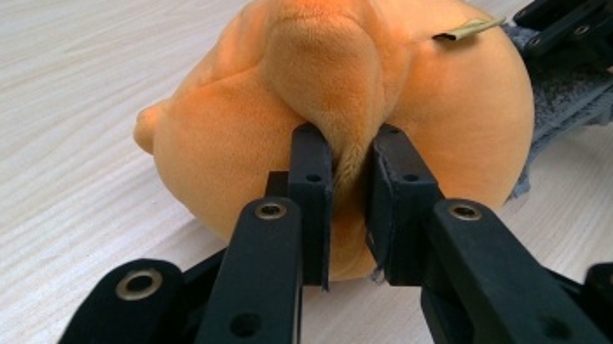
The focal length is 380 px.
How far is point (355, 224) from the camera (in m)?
0.10
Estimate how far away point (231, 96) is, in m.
0.10
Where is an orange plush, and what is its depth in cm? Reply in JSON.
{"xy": [327, 58], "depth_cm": 8.6}
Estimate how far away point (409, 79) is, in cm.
10.0
